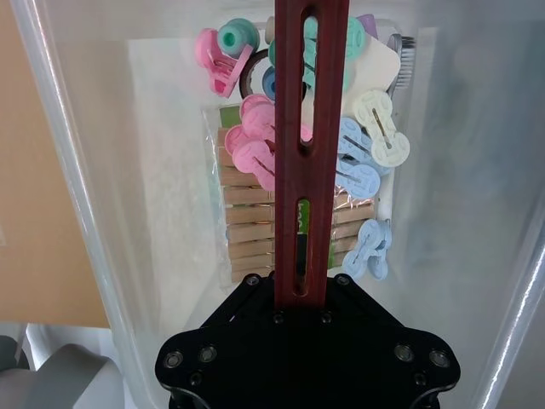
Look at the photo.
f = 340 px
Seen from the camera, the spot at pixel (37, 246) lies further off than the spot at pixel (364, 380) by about 35.0 cm.
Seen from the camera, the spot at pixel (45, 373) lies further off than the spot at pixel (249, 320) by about 38.2 cm.
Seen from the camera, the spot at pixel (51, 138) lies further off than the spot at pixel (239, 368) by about 30.0 cm.
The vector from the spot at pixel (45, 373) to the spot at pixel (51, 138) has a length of 36.1 cm.
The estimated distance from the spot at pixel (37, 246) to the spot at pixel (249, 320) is 45.3 cm.
